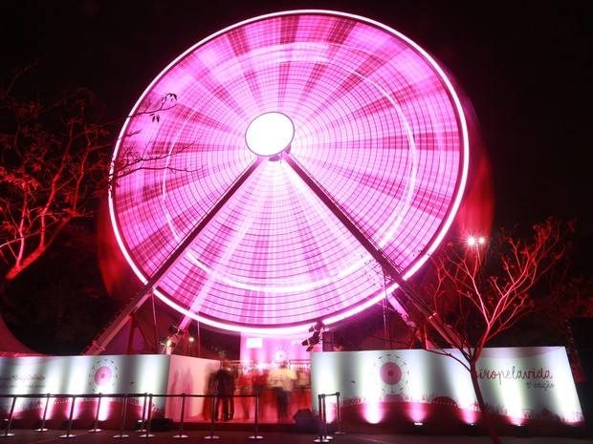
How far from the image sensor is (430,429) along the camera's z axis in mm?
10594

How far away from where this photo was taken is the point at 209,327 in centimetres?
1911

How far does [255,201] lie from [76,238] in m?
10.8

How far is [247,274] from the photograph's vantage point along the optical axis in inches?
786

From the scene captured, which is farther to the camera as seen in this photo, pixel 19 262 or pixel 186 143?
pixel 186 143

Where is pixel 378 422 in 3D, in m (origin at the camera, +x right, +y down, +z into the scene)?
(2.14, 5.25, 10.89)

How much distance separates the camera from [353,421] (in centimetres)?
1101

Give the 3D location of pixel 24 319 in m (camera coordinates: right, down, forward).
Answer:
(-15.00, 5.38, 22.97)

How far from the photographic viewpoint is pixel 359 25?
18266mm

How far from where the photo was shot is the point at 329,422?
11016 millimetres

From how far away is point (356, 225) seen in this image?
55.0 feet

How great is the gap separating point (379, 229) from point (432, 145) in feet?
13.1

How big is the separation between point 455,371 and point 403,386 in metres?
1.42

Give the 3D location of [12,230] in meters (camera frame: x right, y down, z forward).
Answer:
(-5.18, 0.16, 7.61)

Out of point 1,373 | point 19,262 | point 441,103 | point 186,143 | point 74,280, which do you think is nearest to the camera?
point 19,262

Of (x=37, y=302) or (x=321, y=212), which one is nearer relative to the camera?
(x=321, y=212)

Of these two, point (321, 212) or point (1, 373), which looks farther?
point (321, 212)

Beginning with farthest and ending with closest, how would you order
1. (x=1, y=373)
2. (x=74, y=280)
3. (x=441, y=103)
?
(x=74, y=280) > (x=441, y=103) > (x=1, y=373)

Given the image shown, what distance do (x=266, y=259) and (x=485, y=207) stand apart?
9932mm

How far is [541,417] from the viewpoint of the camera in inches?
397

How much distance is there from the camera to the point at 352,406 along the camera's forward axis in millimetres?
11195

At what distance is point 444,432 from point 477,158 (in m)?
9.79

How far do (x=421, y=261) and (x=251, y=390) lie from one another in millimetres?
7510
